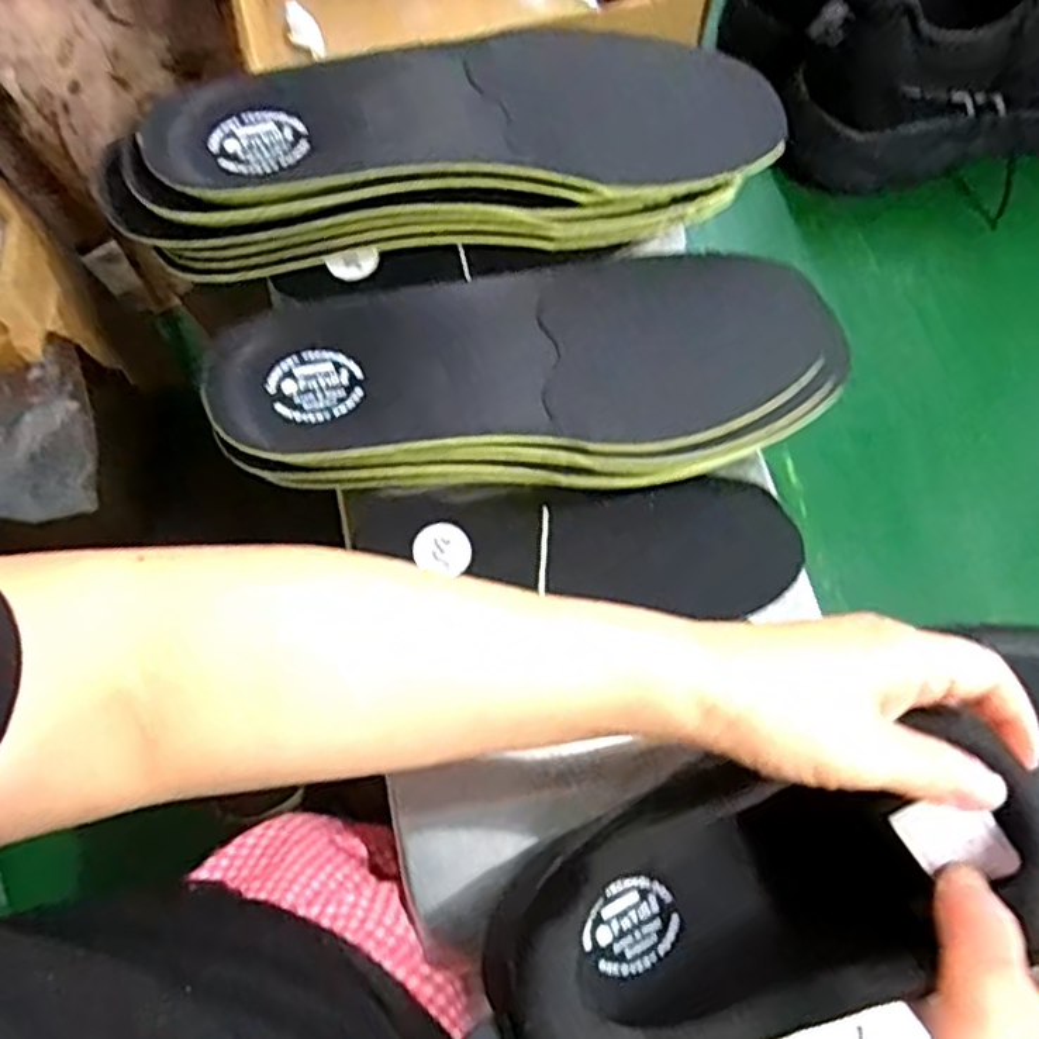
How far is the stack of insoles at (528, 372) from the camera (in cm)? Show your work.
Edges: (202, 402), (849, 356)
Actual size: about 30.6 cm
Size in the image = sqrt((849 - 202)^2 + (402 - 356)^2) = 649 px
Focal length: about 880 px
Depth = focal length * actual size / size in the image = 880 * 30.6 / 649 = 41.5 cm
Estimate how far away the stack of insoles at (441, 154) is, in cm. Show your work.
Edges: (99, 180), (787, 120)
Actual size: about 33.3 cm
Size in the image = sqrt((787 - 99)^2 + (180 - 120)^2) = 691 px
Depth = focal length * actual size / size in the image = 880 * 33.3 / 691 = 42.4 cm
